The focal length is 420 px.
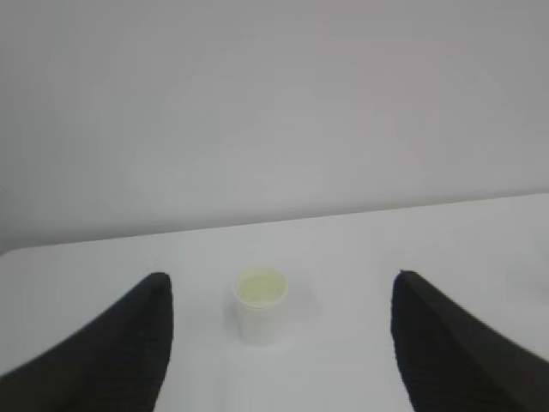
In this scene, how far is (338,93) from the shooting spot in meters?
0.635

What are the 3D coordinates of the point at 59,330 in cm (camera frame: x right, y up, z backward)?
(-28.3, -18.3, -56.2)

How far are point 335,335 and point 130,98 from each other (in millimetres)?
427

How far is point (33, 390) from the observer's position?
66 mm

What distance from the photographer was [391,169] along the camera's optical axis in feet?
2.448

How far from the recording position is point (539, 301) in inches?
23.28

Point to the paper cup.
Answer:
(262,305)

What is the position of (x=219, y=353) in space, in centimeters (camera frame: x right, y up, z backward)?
(-6.9, -20.1, -53.0)

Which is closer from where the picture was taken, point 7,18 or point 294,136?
point 7,18

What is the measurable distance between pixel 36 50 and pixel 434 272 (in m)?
0.633

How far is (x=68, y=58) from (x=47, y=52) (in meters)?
0.025

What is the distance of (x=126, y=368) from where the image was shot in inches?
3.32

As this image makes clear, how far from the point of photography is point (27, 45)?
1.769 ft

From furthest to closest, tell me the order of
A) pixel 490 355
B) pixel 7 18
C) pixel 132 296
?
1. pixel 7 18
2. pixel 132 296
3. pixel 490 355

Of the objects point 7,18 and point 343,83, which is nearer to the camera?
point 7,18

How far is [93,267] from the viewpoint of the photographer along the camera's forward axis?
0.661 metres

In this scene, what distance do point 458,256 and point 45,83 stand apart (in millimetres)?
656

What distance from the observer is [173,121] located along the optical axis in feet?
2.062
